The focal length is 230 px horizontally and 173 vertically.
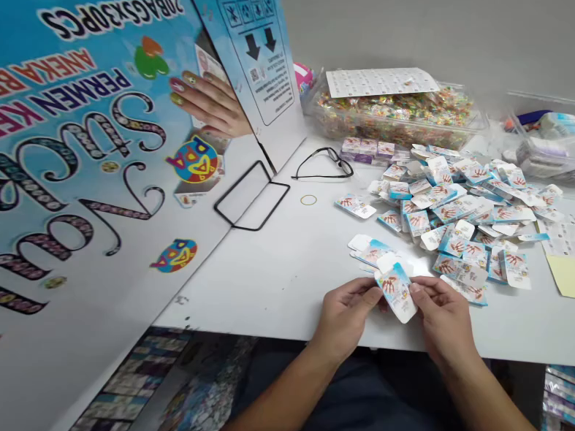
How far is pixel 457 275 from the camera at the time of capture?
31.3cm

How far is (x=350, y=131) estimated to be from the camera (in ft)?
1.832

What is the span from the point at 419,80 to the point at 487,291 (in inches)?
25.53

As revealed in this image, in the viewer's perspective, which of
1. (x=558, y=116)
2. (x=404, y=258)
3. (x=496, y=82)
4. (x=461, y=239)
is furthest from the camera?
(x=496, y=82)

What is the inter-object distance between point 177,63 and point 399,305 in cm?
43.6

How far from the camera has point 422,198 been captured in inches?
14.58

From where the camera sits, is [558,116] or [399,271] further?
[558,116]

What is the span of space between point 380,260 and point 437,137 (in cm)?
45.6

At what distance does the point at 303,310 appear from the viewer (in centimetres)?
37.1

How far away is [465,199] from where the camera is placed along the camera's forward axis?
1.121ft

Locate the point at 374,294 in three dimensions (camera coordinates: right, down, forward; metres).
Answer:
(0.105, 0.134, 0.283)

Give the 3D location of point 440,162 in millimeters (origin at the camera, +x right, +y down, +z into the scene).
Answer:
(276, -134, 363)

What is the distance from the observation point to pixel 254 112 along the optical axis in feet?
1.352

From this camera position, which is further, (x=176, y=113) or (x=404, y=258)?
(x=404, y=258)

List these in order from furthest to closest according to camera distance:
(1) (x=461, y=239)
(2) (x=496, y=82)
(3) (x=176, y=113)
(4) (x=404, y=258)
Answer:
(2) (x=496, y=82), (4) (x=404, y=258), (1) (x=461, y=239), (3) (x=176, y=113)

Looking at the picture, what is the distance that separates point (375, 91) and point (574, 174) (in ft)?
1.905

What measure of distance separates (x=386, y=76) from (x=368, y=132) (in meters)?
0.198

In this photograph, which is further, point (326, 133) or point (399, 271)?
point (326, 133)

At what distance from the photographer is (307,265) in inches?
16.30

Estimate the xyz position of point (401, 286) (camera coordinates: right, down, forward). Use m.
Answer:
(0.149, 0.132, 0.294)

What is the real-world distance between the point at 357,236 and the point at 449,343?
0.247 meters

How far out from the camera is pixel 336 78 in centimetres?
56.0

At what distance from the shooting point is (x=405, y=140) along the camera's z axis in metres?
0.525
